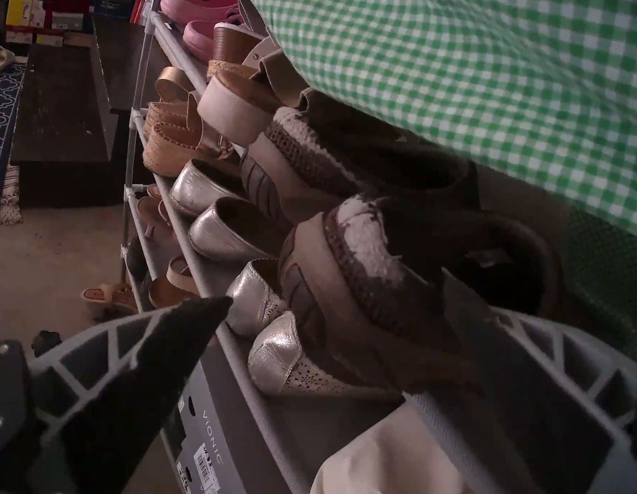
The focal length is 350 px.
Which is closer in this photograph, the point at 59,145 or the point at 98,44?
the point at 59,145

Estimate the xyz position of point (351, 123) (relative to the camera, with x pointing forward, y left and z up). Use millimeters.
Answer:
(269, -25, 98)

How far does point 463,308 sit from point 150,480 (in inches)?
30.90

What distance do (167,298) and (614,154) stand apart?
512 mm

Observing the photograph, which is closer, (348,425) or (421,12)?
(421,12)

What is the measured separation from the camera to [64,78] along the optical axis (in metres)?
1.241

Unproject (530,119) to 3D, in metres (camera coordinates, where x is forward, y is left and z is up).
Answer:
(0.104, -0.070, 0.041)

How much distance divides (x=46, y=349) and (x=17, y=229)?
0.532 metres

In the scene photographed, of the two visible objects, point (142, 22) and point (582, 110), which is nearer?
point (582, 110)

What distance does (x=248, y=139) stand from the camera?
0.265 metres

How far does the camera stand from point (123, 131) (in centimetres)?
96.9

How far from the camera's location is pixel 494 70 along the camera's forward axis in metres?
0.112

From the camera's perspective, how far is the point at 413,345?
127 millimetres

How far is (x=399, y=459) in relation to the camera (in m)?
0.254

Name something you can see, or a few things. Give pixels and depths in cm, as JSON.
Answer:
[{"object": "shoebox", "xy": [222, 473], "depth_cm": 32.7}, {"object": "gingham cloth", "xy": [526, 35], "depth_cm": 8.9}]

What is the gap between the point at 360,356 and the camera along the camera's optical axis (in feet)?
0.425

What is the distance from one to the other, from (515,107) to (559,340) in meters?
0.076

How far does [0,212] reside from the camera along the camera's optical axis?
0.898 metres
